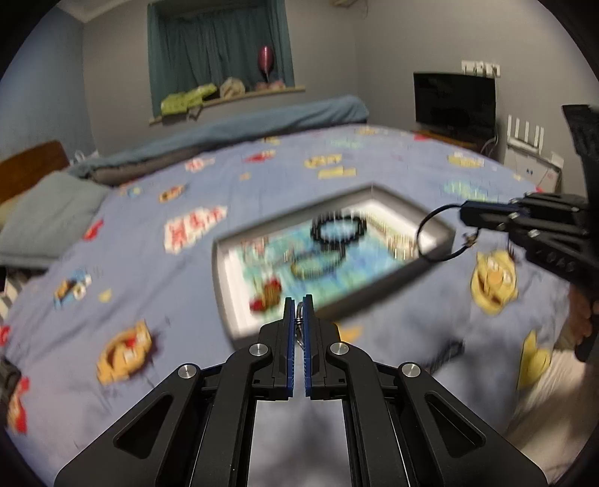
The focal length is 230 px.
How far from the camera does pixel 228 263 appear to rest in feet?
1.084

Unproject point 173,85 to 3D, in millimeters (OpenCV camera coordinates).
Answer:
(-1380, -1778, 1773)

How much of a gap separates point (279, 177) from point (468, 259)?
482 millimetres

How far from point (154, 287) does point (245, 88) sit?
2.646 m

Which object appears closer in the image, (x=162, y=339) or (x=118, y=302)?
(x=162, y=339)

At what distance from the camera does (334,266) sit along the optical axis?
0.289 metres

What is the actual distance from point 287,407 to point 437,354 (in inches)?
6.24

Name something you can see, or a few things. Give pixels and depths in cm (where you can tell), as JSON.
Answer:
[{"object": "grey-rimmed tray", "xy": [225, 285], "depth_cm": 28.3}, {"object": "dark screen", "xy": [455, 99], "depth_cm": 105.4}, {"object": "rolled blue blanket", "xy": [262, 124], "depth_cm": 110.7}, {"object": "blue cartoon-print sheet", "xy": [150, 262], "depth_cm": 35.1}, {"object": "darker bracelet", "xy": [315, 262]}, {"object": "black cord bracelet", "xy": [438, 234]}]

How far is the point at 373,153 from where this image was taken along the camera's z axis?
684mm

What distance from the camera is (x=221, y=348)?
21.5cm

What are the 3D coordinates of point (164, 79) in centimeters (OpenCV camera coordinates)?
(-133.4, -165.5, 152.7)

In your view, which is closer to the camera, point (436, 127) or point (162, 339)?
point (162, 339)

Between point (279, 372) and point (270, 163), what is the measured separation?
2.403 ft

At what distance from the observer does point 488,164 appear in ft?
1.786

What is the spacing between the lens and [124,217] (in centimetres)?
53.5

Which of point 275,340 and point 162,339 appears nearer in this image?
point 275,340

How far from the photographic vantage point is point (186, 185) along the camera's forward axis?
671mm

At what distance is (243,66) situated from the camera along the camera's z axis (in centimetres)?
212.4
